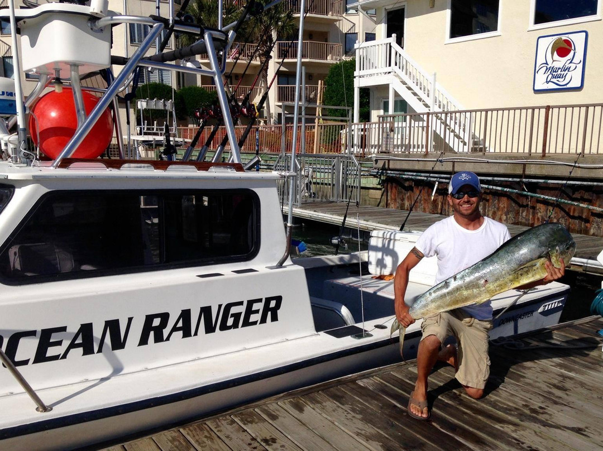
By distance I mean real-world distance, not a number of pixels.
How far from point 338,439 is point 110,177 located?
83.2 inches

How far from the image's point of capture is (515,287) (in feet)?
11.2

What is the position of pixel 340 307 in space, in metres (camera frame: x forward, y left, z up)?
(4.88, -0.34, -0.71)

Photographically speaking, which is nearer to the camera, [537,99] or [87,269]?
[87,269]

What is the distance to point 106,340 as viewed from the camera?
3.39m

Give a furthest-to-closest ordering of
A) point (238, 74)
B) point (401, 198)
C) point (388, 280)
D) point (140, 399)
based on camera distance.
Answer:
1. point (238, 74)
2. point (401, 198)
3. point (388, 280)
4. point (140, 399)

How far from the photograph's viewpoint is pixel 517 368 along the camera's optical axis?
4516 mm

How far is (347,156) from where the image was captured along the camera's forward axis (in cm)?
1474

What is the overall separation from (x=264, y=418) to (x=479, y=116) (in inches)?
542

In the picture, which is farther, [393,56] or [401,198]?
[393,56]

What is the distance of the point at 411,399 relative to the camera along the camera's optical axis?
12.3 ft

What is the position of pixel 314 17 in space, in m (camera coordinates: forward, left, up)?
(38.03, -0.86, 14.16)

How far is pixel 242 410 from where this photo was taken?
12.0ft

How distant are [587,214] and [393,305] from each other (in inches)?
282

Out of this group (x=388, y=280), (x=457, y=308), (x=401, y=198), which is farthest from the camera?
(x=401, y=198)

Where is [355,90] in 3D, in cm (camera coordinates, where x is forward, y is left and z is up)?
(2116, -204, 513)

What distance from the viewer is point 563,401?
156 inches

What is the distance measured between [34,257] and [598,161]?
35.2 ft

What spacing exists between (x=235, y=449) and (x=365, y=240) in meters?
9.44

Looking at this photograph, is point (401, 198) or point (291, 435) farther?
point (401, 198)

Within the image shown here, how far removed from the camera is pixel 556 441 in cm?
343

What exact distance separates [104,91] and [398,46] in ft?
56.1

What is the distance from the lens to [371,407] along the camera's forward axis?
12.4 feet
